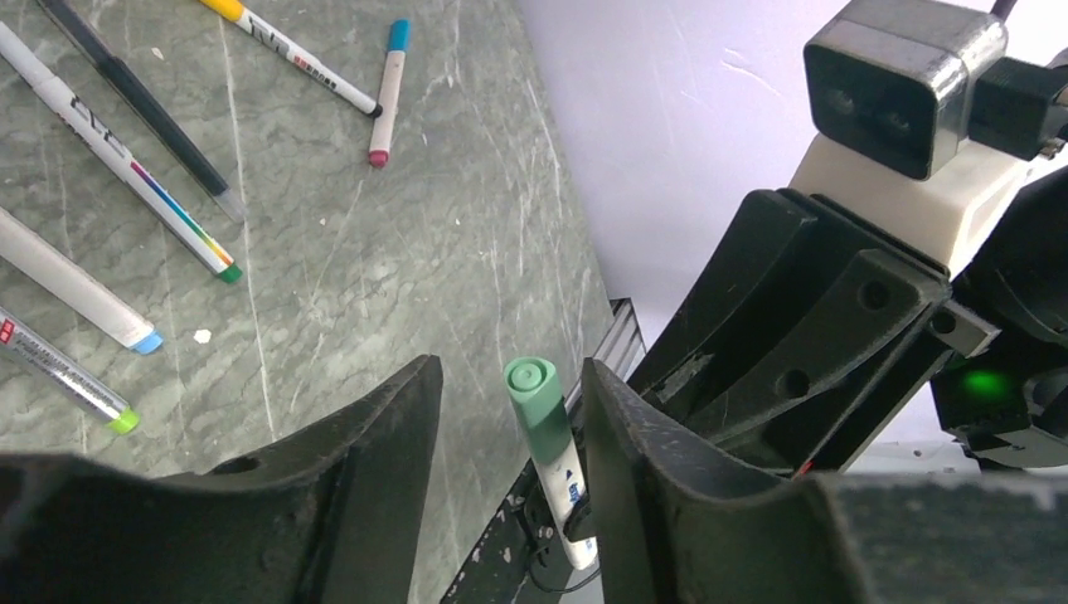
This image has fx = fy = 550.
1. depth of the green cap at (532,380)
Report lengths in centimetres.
Roughly 12.4 centimetres from the viewpoint.
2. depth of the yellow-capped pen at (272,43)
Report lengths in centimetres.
Roughly 29.4 centimetres from the viewpoint.
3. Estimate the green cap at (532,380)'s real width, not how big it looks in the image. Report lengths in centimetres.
Roughly 1.2 centimetres.
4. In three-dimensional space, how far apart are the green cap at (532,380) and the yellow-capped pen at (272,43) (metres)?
0.274 metres
